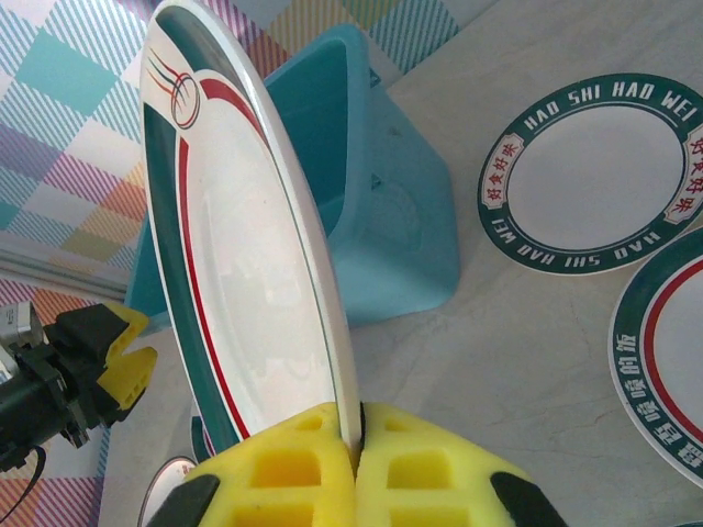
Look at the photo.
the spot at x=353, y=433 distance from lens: 75 mm
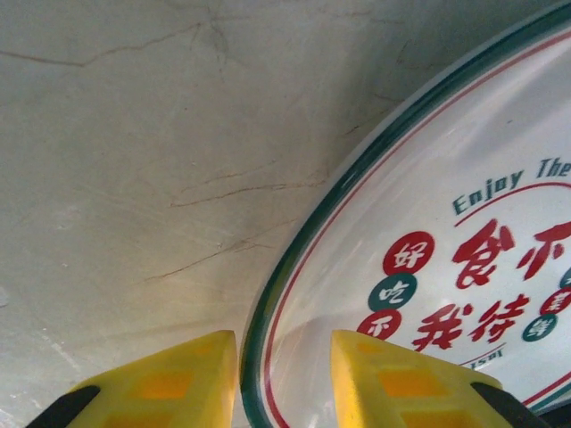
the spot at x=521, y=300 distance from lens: 134 mm
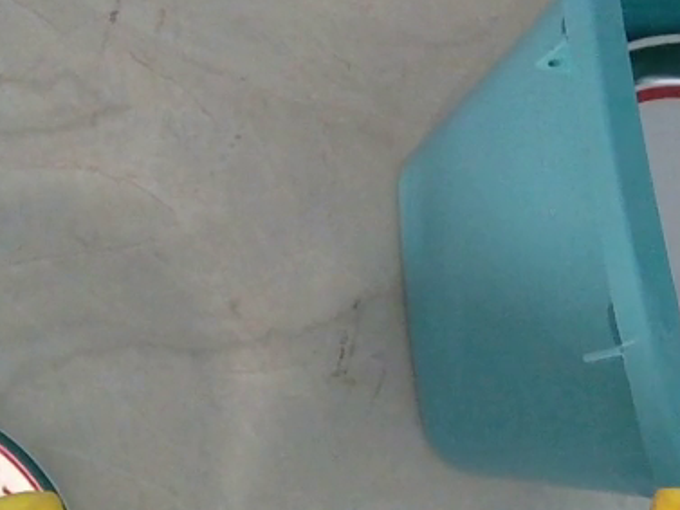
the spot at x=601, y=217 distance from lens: 200 mm
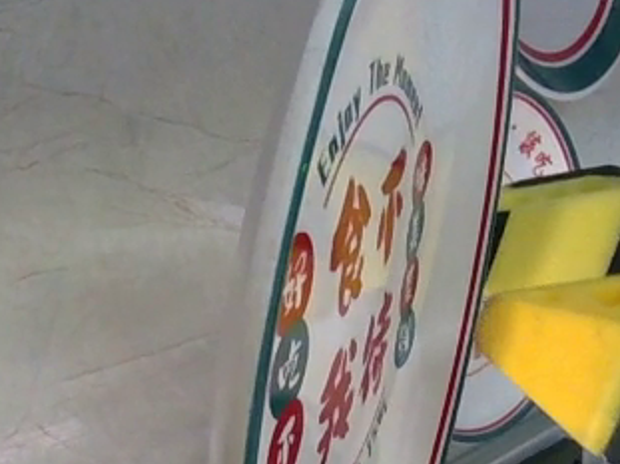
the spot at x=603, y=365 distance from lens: 175 mm
